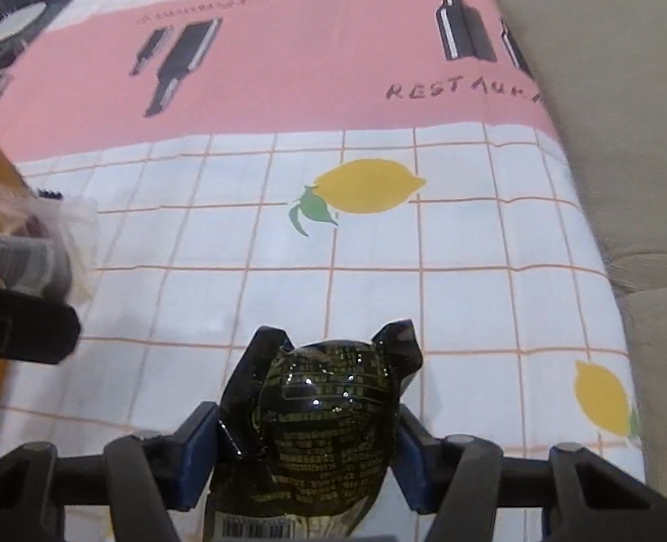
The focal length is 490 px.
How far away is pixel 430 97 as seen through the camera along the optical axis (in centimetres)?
34.9

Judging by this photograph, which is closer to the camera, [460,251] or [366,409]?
[366,409]

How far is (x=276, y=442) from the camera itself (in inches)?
4.87

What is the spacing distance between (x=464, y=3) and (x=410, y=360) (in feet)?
1.439

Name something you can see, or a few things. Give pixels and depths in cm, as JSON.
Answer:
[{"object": "dark green packet", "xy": [323, 425], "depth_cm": 12.1}, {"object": "sofa", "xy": [647, 114], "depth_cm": 33.4}]

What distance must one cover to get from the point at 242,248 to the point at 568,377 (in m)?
0.190

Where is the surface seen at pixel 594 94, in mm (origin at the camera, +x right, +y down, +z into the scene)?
(214, -146, 352)

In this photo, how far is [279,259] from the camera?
10.94 inches

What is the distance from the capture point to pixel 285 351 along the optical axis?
14.7 cm

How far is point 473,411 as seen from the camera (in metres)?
0.217

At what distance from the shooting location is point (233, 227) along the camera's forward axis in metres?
0.296

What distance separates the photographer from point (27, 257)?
114 millimetres

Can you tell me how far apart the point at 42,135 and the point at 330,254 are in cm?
31.2

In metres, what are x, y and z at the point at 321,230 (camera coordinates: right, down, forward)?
(-0.007, -0.023, 0.287)

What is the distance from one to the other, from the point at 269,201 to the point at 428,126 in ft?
0.399

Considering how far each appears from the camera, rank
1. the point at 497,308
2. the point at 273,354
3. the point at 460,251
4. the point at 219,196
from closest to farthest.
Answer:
the point at 273,354, the point at 497,308, the point at 460,251, the point at 219,196

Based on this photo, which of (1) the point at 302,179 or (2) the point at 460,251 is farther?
(1) the point at 302,179

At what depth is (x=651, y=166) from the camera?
305mm
